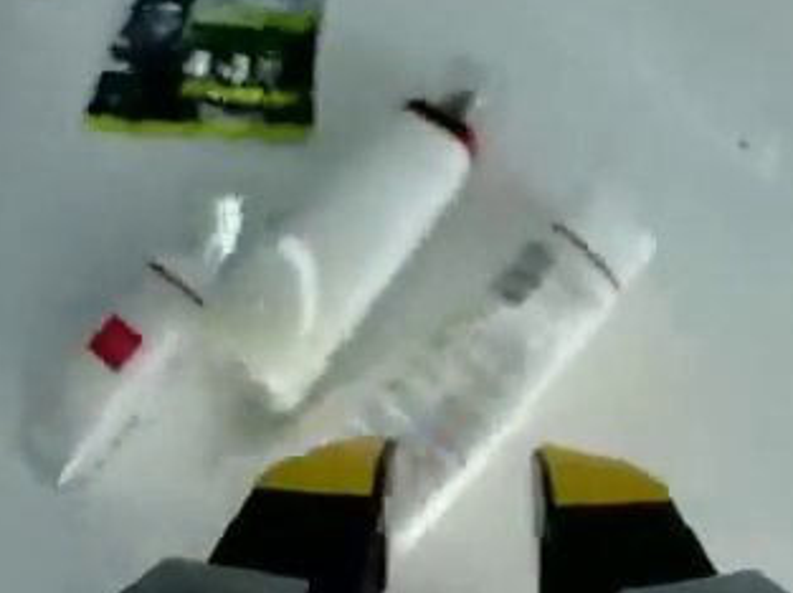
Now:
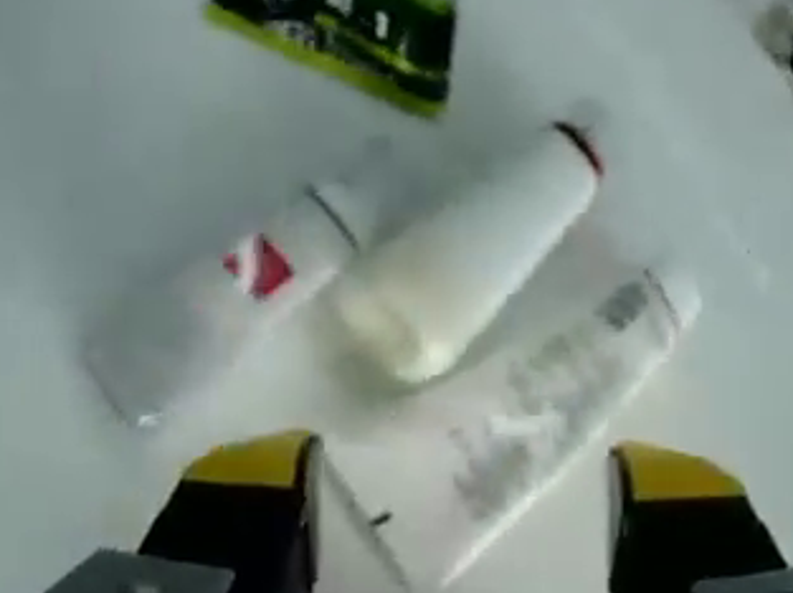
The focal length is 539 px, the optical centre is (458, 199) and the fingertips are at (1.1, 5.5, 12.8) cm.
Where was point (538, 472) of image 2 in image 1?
[454, 466]
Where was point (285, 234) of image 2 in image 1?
[130, 308]
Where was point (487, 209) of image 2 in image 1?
[320, 228]
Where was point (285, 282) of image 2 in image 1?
[137, 351]
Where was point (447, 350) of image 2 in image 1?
[296, 380]
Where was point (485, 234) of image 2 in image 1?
[319, 255]
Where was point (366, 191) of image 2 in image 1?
[209, 244]
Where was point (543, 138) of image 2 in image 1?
[389, 129]
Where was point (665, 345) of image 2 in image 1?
[596, 300]
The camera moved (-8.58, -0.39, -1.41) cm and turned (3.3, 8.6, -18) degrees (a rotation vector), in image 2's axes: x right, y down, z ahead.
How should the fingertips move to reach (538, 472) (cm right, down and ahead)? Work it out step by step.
Same point in image 1: (454, 466)
Lens distortion: noticeable, but triangulation still works here
Without the rotation = (454, 466) rotated by (-3.3, -8.6, 18) degrees = (280, 484)
Parallax in x = 280 - 538 = -258 px
Pixels from centre = 280 - 458 = -178 px
Depth = (focal length × move right - pixels from centre × move ahead) / parallax = (539 × (-8.58) - (-178) × (-1.41)) / (-258) = (-4624.62 - 250.98) / (-258) = -4875.6 / (-258) = 18.9 cm
Right of the camera ≈ 3.1 cm
Down from the camera ≈ 10.6 cm
From the fingertips = (right, down, depth) - fingertips = (3.1, 10.6, 18.9) - (1.1, 5.5, 12.8) = (2.0, 5.1, 6.1) cm
If I closed now, would that point be between the fingertips? no
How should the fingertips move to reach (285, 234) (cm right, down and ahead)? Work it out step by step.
Same point in image 1: (130, 308)
Lens distortion: too large to triangulate
Estimated depth ≈ 14.5 cm
Right of the camera ≈ -4.8 cm
Down from the camera ≈ 1.0 cm
From the fingertips = (right, down, depth) - fingertips = (-4.8, 1.0, 14.5) - (1.1, 5.5, 12.8) = (-5.9, -4.5, 1.7) cm
If I closed now, would that point be between the fingertips? no
